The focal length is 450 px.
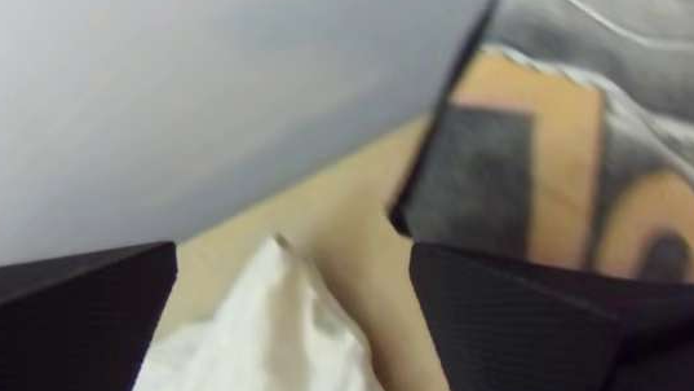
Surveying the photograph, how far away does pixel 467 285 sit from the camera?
0.286ft

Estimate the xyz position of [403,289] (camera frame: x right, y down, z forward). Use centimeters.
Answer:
(3.8, 6.1, 28.5)

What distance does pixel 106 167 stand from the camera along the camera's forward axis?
439mm

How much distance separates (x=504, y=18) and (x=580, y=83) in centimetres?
3.4

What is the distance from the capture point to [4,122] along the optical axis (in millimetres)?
345

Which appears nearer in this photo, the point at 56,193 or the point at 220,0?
the point at 220,0

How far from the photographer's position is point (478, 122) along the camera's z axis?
11.3 centimetres

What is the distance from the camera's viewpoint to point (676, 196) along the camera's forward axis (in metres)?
0.084

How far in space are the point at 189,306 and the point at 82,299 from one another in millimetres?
299

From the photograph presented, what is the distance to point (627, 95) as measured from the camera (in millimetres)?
95

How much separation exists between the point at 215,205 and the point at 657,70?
51.2cm

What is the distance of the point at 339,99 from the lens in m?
0.459

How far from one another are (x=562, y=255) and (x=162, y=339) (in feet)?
1.092

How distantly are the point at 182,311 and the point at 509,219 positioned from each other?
0.307m

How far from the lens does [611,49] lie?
0.101 meters

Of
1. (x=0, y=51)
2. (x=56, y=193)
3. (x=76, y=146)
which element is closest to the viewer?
(x=0, y=51)

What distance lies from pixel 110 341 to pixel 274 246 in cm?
26.1

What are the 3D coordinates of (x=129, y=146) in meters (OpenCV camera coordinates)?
(-0.227, -0.047, 0.426)

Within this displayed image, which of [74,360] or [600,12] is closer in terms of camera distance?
[74,360]

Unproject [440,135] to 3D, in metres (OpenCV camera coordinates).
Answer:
(0.026, -0.017, 0.123)

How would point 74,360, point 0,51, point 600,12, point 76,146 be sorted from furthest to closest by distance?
1. point 76,146
2. point 0,51
3. point 600,12
4. point 74,360

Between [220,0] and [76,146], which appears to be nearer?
[220,0]

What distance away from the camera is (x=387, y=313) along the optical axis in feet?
0.926
